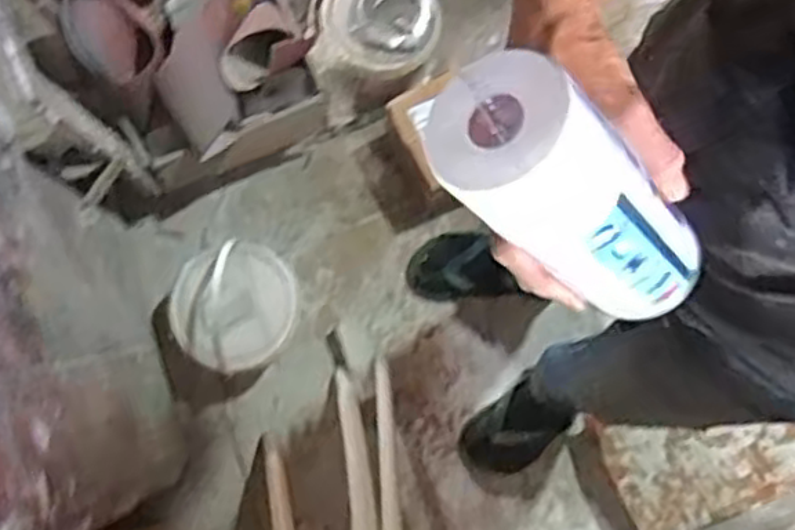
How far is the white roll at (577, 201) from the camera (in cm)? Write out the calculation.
Edge pixels: (447, 84), (692, 291)
Real size: about 14.0 cm
Apparent size = sqrt((692 - 447)^2 + (291 - 84)^2) = 321 px
Focal length: about 870 px
Distance from the camera = focal length * real size / apparent size = 870 * 14.0 / 321 = 37.9 cm
